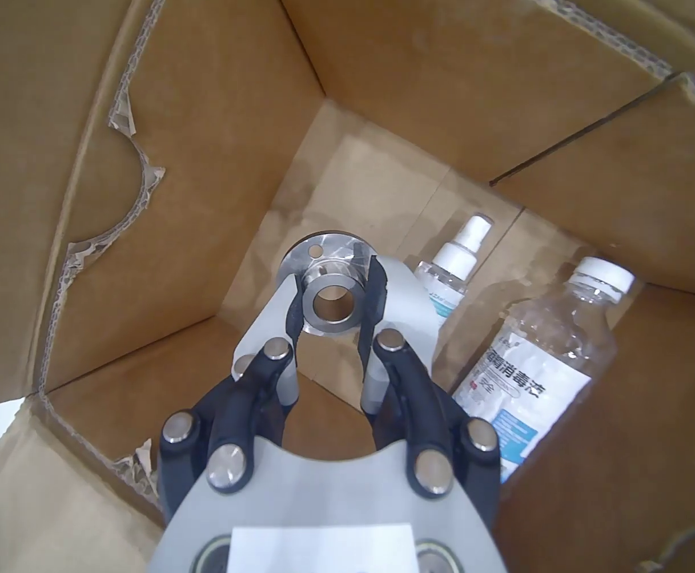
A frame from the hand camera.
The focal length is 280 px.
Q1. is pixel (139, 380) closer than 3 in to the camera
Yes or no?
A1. No

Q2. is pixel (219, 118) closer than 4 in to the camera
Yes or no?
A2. No

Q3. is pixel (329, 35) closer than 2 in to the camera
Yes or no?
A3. No

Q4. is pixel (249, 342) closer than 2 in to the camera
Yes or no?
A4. No

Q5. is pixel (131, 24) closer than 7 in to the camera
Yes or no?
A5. Yes

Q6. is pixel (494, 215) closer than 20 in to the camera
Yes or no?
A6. Yes

